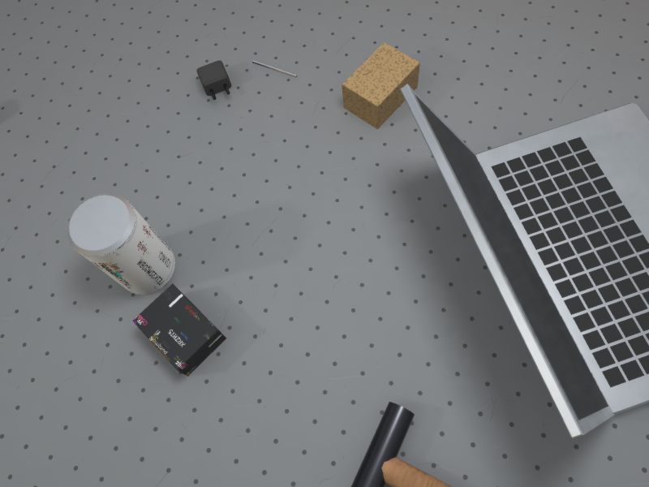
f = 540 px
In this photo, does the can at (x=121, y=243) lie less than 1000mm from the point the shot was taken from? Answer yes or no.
yes

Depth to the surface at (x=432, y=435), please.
Looks like 525mm.

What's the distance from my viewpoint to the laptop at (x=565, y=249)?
It's roughly 576mm from the lens.

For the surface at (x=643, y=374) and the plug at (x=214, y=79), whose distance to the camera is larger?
That would be the plug at (x=214, y=79).

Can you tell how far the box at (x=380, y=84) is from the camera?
The box at (x=380, y=84) sits about 642mm away.

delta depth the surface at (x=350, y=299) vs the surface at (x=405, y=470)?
95mm behind.

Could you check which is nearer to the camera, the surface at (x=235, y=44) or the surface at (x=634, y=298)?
The surface at (x=634, y=298) is the nearer one.

